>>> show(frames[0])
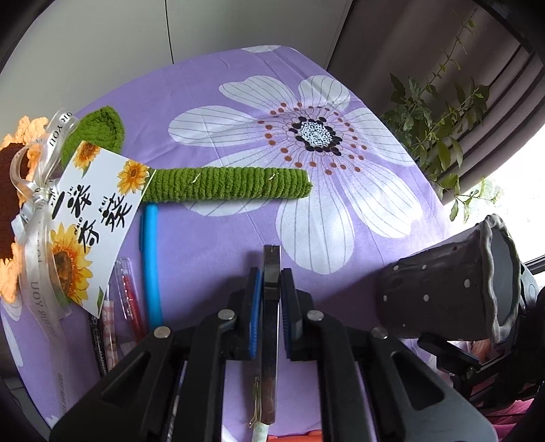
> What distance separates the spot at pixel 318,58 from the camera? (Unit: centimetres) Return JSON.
{"estimate_cm": 54.9}
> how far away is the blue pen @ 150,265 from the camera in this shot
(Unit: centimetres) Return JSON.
{"estimate_cm": 11.8}
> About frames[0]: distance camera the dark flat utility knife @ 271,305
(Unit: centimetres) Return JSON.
{"estimate_cm": 11.9}
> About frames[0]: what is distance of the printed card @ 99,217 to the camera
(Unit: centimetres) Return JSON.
{"estimate_cm": 10.2}
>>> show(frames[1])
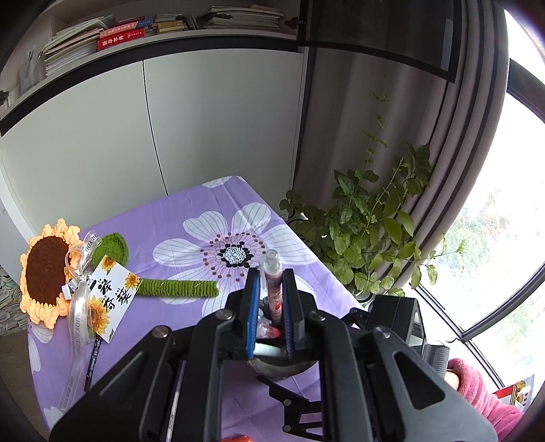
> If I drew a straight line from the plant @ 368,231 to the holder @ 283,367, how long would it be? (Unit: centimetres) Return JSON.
{"estimate_cm": 46.3}
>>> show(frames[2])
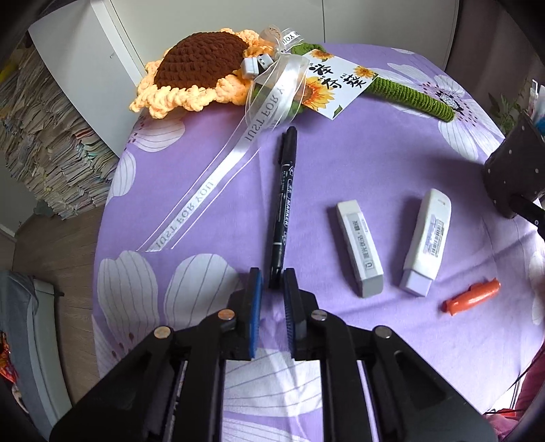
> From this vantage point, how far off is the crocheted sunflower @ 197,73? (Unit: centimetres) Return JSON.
{"estimate_cm": 17.4}
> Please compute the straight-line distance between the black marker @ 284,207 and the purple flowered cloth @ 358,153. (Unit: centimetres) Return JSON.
{"estimate_cm": 8.3}
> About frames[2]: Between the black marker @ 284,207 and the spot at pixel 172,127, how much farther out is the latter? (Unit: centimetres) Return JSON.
{"estimate_cm": 7.4}
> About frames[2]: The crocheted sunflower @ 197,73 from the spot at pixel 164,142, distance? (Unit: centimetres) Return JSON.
{"estimate_cm": 8.8}
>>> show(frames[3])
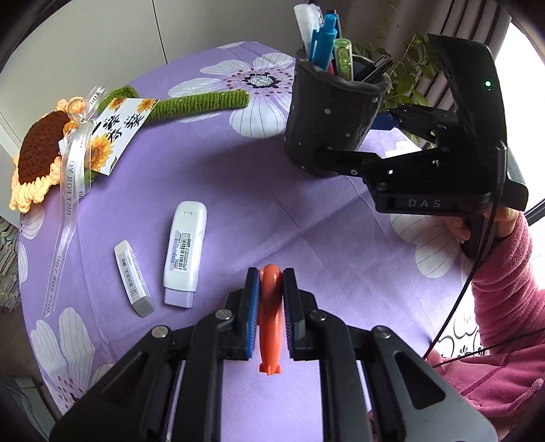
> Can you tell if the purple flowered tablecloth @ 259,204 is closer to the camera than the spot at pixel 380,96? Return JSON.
{"estimate": false}
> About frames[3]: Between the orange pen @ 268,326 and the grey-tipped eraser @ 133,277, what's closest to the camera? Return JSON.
{"estimate": "orange pen"}
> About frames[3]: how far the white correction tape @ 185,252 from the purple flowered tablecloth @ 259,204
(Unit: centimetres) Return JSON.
{"estimate_cm": 6.9}
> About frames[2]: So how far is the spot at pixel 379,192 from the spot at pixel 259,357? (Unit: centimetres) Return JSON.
{"estimate_cm": 14.1}
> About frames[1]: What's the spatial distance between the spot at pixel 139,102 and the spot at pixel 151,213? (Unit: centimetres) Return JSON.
{"estimate_cm": 30.7}
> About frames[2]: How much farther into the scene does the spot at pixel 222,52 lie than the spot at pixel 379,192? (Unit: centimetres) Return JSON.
{"estimate_cm": 3.0}
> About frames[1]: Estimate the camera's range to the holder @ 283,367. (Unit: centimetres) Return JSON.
{"estimate_cm": 12.7}
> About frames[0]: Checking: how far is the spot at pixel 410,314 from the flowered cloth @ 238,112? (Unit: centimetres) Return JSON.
{"estimate_cm": 22.0}
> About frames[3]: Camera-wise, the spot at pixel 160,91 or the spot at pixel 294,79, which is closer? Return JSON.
{"estimate": "spot at pixel 294,79"}
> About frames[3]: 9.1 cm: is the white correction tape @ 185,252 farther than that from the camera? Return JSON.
{"estimate": true}
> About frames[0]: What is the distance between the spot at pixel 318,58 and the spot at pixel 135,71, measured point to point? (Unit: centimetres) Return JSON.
{"estimate_cm": 57.8}
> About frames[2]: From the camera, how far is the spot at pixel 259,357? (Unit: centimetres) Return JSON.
{"estimate_cm": 10.8}
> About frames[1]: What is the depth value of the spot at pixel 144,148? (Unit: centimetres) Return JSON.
{"estimate_cm": 47.9}
